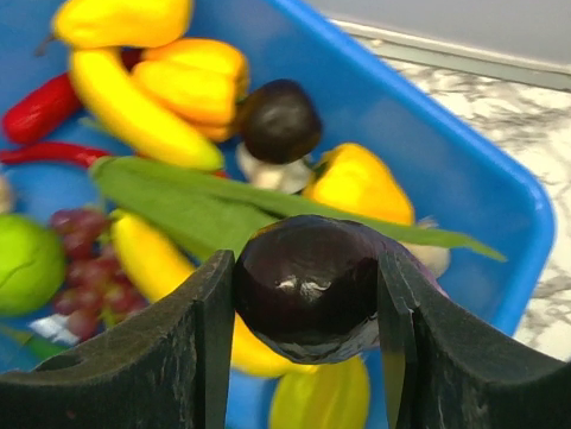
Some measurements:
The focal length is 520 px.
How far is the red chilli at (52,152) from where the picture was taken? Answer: Estimated at 39.7 cm.
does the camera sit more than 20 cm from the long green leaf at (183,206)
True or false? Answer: True.
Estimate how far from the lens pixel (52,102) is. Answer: About 39.4 cm.
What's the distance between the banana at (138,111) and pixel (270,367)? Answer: That's roughly 19.9 cm.
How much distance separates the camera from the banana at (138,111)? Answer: Roughly 36.1 cm from the viewpoint.
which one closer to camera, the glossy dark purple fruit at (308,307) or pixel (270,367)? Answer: Looks like the glossy dark purple fruit at (308,307).
